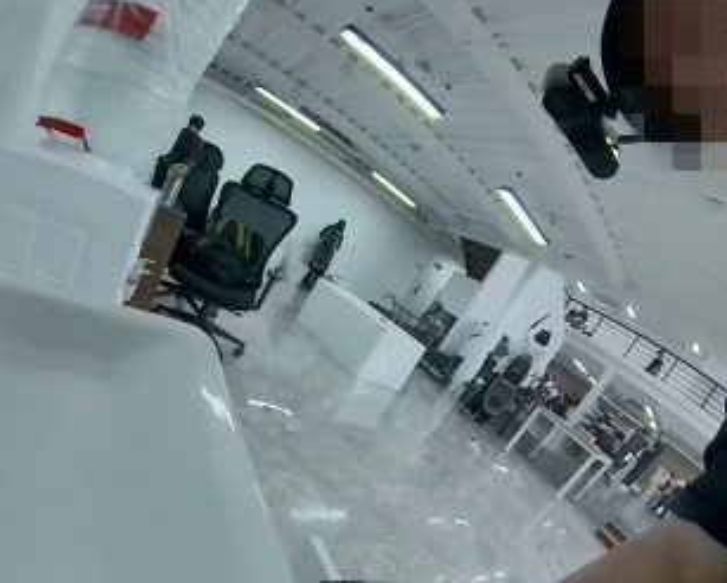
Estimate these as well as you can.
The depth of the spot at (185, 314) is 2.236 metres.
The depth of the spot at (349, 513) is 1.540 metres.
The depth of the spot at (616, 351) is 5.051 metres.
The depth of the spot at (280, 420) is 2.009 metres.
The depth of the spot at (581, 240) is 4.971 metres.
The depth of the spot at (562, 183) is 3.727 metres.
